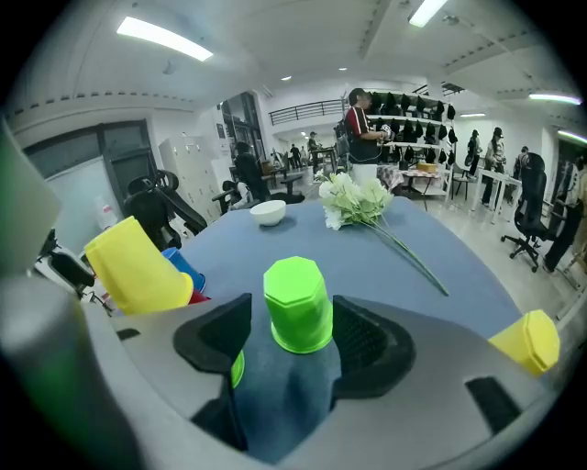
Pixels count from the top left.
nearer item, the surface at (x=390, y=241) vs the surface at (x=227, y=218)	the surface at (x=390, y=241)
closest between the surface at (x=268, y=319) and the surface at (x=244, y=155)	the surface at (x=268, y=319)
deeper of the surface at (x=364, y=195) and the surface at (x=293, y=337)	the surface at (x=364, y=195)
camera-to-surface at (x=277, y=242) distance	29.8 centimeters
